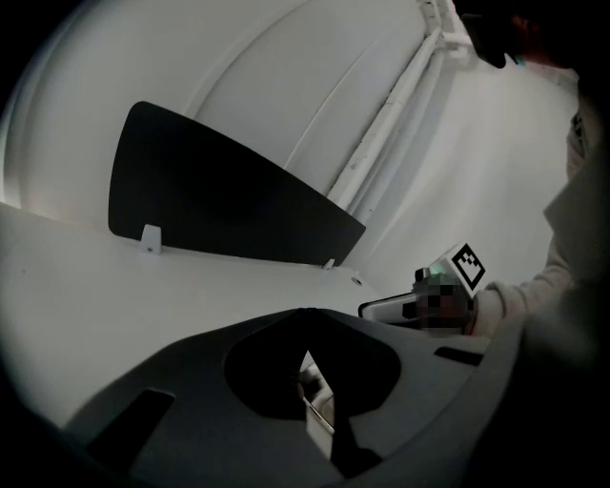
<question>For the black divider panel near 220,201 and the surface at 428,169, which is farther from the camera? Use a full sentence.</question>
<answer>Between the black divider panel near 220,201 and the surface at 428,169, the more distant from the lens is the surface at 428,169.</answer>
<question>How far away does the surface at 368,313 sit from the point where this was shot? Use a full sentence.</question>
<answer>From the viewpoint of this photo, the surface at 368,313 is 167mm away.</answer>
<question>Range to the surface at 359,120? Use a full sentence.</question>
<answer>The image puts the surface at 359,120 at a depth of 474mm.</answer>
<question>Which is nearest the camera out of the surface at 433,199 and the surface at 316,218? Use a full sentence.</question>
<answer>Measured from the camera, the closer of the surface at 433,199 and the surface at 316,218 is the surface at 316,218.</answer>
